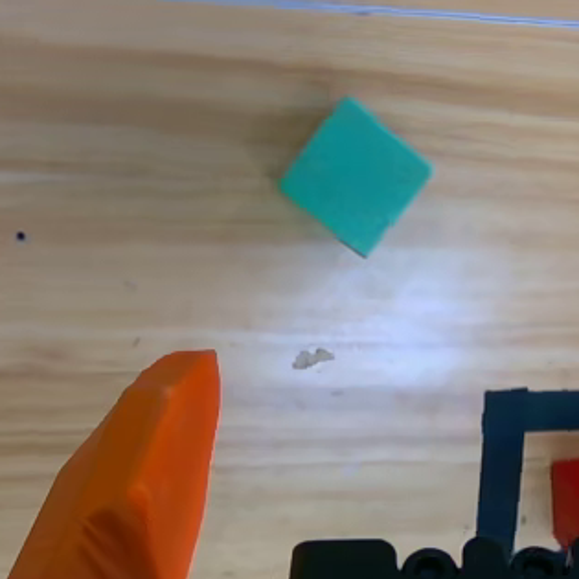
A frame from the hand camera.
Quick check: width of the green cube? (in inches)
1.6 inches
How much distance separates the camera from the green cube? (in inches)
9.8 inches
